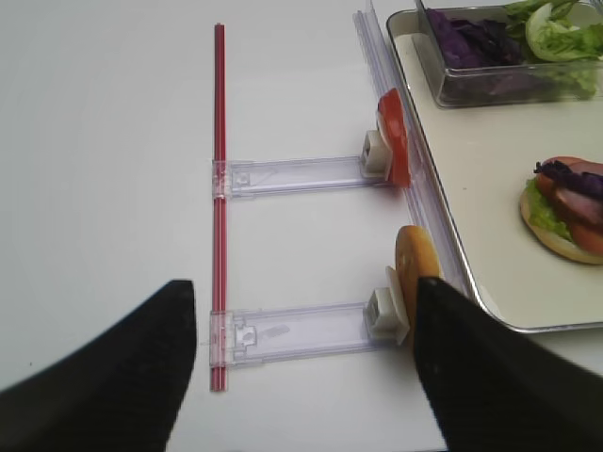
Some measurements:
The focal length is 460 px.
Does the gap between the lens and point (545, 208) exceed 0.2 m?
Yep.
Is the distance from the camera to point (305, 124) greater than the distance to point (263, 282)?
Yep.
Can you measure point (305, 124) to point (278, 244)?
Point (305, 124) and point (278, 244) sit about 0.134 m from each other.
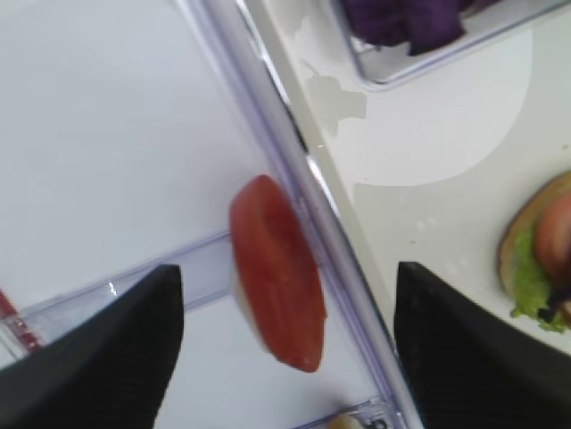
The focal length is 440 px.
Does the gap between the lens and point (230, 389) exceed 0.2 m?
Yep.
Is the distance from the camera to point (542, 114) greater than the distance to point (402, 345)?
Yep.
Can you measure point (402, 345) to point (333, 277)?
Point (402, 345) and point (333, 277) sit about 0.125 m from each other.
